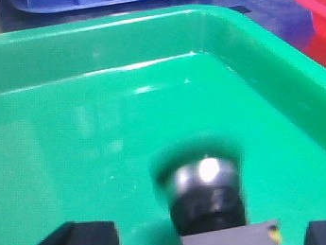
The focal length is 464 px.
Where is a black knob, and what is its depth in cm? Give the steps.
Pixel: (208, 196)
Opposite edges: (168, 200), (240, 188)
Size in pixels = sqrt((240 - 168)^2 + (200 - 188)^2) = 73 px
True size: about 3.0 cm
Distance from the camera = focal length * true size / size in pixels = 464 * 3.0 / 73 = 19.1 cm
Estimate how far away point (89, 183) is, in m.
0.228
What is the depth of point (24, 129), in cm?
26.2
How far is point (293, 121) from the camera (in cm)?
27.0
